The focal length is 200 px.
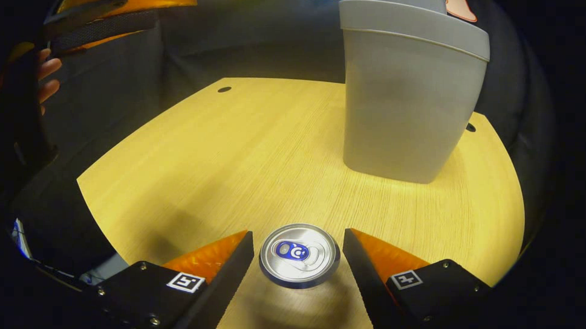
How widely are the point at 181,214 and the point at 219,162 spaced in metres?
0.133

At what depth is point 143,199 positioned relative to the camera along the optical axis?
0.285 m

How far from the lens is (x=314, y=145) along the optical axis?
0.367 metres

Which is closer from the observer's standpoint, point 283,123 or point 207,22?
point 283,123

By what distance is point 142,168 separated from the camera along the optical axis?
0.344m

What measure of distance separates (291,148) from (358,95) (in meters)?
0.185

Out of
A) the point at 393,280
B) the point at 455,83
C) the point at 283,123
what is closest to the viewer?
the point at 393,280

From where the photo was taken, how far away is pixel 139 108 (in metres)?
0.663

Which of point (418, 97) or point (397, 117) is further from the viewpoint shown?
point (397, 117)

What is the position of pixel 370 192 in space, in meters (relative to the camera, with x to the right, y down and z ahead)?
(0.119, 0.052, 0.281)

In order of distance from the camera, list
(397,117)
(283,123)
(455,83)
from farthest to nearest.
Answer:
(283,123) > (397,117) > (455,83)

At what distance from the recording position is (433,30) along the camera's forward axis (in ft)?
0.340

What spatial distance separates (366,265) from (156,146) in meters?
0.501

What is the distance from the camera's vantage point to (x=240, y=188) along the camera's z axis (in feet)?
0.995

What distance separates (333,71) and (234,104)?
1.172 ft

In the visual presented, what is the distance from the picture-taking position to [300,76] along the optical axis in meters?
0.642

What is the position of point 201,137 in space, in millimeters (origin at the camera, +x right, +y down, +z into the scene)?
(-213, -68, 409)

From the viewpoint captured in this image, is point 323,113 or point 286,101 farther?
point 286,101

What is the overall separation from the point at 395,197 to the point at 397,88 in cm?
18.7

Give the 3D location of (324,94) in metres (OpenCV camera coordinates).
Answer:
(0.092, -0.233, 0.530)

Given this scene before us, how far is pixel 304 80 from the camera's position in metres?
0.625

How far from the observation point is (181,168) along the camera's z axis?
1.114ft

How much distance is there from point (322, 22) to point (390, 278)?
0.694 meters
